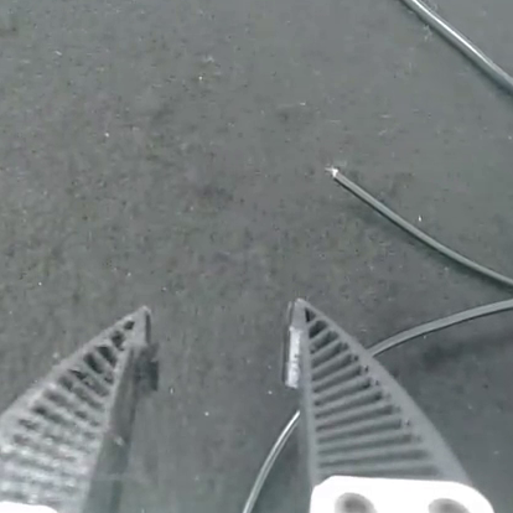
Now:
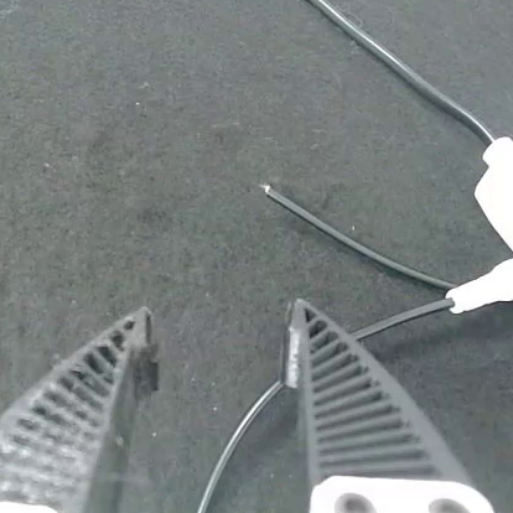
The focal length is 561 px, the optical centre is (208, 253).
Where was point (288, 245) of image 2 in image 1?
[351, 232]
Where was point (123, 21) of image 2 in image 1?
out of view
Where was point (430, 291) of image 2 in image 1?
[499, 289]
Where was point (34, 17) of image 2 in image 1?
out of view
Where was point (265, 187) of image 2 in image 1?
[332, 171]
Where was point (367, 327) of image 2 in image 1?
[430, 323]
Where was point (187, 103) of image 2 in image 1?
[252, 80]
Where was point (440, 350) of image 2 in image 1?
[508, 350]
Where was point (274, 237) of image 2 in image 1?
[337, 222]
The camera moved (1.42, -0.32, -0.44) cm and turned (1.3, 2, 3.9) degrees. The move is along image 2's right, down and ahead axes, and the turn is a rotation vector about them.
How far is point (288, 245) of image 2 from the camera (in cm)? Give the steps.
Same point in image 1: (351, 232)
Lens distortion: small
Corrected for the turn = (351, 232) rotated by (-1.3, -2, -3.9) degrees = (329, 236)
Parallax in x = 329 − 288 = 41 px
Pixels from centre = 329 − 208 = 121 px
Depth = (focal length × move right − pixels from centre × move ahead) / parallax = (561 × 1.42 − 121 × (-0.44)) / 41 = (796.62 − (-53.24)) / 41 = 849.86 / 41 = 20.7 cm
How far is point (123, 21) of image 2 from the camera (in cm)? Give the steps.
Same point in image 1: out of view, so can't triangulate
Estimated depth ≈ 26.8 cm
